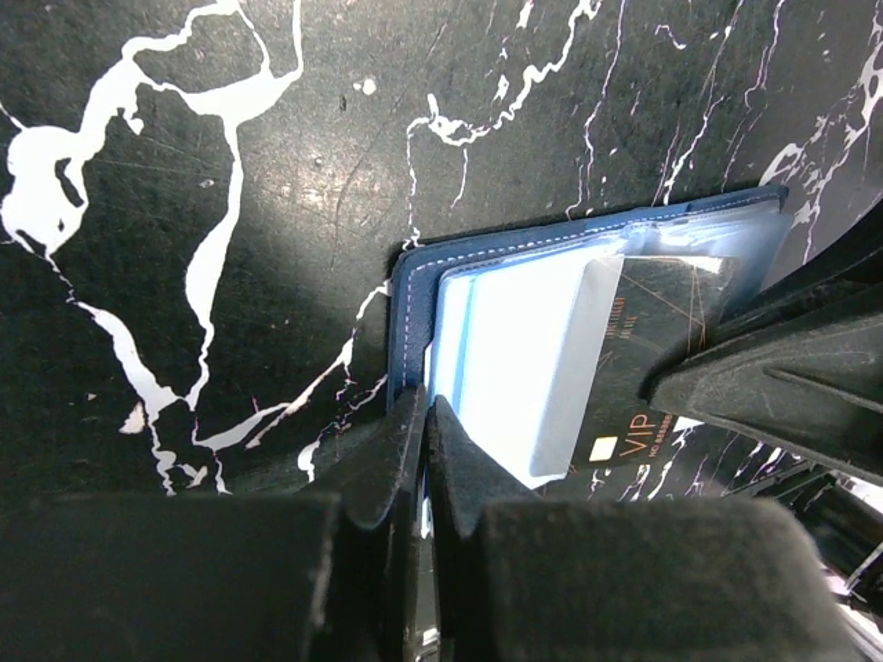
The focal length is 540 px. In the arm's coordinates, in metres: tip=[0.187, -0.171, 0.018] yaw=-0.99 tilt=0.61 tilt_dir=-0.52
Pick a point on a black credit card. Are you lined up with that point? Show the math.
Black credit card: pixel (661, 333)
Spot straight below the gripper: (416, 393)
Offset right in the image ≈ 0.082 m
Offset up in the image ≈ 0.000 m
Image right, in the arm's axes = (cos(yaw), sin(yaw)) = (cos(-0.99), sin(-0.99)) = (0.549, -0.836)
Image up, in the arm's axes = (-sin(yaw), cos(yaw)) = (0.836, 0.549)
Move = offset right * image right + offset up * image up = 0.082 * (0.549, -0.836) + 0.000 * (0.836, 0.549) = (0.045, -0.069) m
Goal = tip + move = (0.187, -0.171) + (0.045, -0.069) = (0.232, -0.240) m
Distance to move = sqrt(0.045^2 + (-0.069)^2) = 0.082 m
Lined up (within 0.02 m)? 0.082 >= 0.02, so no
